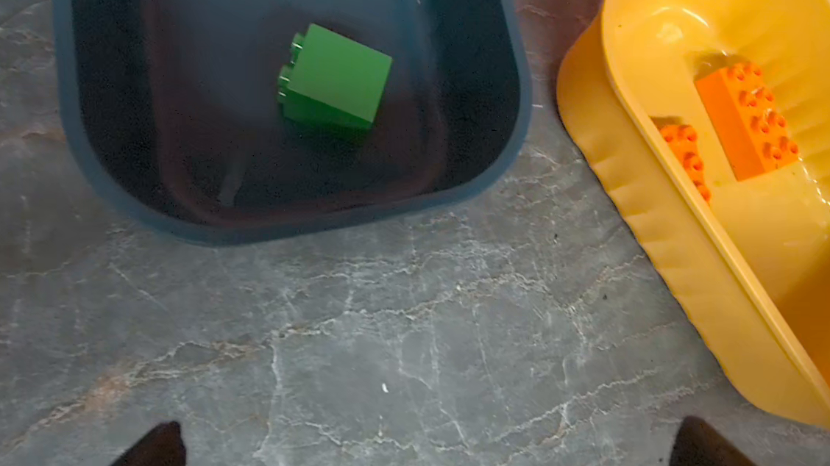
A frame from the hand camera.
From the wrist camera's view, if the gripper slides left, is it moving away from or toward the orange brick near (750, 124)?

away from

Measuring x from the photo's centre, increasing to the right, is the orange brick near (750, 124)'s horizontal error positive or negative?

positive

